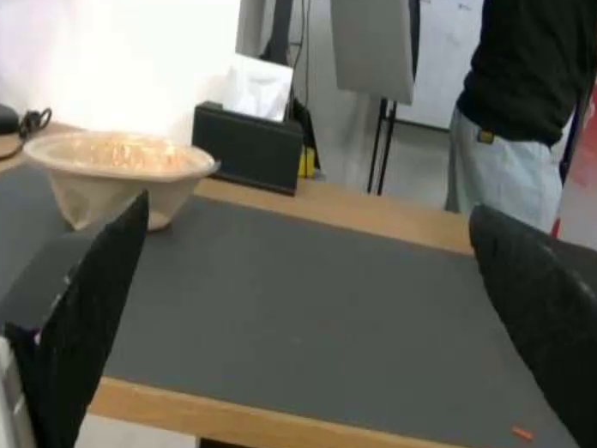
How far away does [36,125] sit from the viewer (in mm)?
767

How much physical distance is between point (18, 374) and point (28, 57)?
0.976 meters

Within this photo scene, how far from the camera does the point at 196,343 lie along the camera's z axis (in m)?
0.329

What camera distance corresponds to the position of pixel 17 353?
0.071m

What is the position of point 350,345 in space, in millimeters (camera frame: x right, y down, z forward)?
(46, 81, 373)

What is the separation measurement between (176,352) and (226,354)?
3.9cm

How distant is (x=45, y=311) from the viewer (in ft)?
0.248

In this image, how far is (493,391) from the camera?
0.357 meters

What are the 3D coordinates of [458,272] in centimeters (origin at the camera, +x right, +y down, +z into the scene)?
(21.9, 5.0, 58.4)

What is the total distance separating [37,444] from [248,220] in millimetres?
514

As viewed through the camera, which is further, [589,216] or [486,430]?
[589,216]

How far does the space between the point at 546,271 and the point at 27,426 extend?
0.363 feet

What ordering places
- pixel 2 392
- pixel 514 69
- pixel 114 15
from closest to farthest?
pixel 2 392
pixel 114 15
pixel 514 69

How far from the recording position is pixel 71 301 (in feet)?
0.271

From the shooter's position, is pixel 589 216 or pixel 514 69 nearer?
pixel 589 216

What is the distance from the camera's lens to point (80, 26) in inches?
32.93

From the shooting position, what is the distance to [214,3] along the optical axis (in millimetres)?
834

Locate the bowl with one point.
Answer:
[117, 171]
